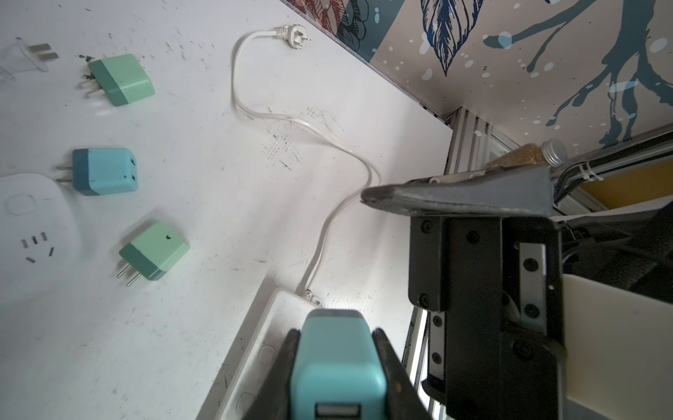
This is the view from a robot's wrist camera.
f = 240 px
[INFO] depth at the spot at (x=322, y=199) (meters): 0.346
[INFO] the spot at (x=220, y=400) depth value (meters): 0.247
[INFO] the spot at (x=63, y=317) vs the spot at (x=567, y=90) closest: spot at (x=63, y=317)
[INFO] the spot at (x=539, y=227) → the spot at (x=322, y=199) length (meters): 0.262
